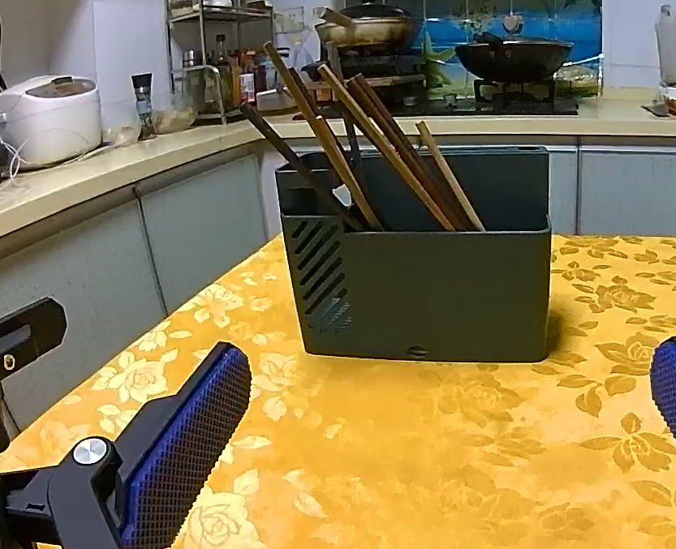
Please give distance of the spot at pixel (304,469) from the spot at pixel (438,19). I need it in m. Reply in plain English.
The distance is about 1.538 meters.
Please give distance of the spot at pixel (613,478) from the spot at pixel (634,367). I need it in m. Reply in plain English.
The distance is about 0.124 meters.
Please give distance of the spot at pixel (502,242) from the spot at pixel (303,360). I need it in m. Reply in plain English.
The distance is about 0.200 meters.
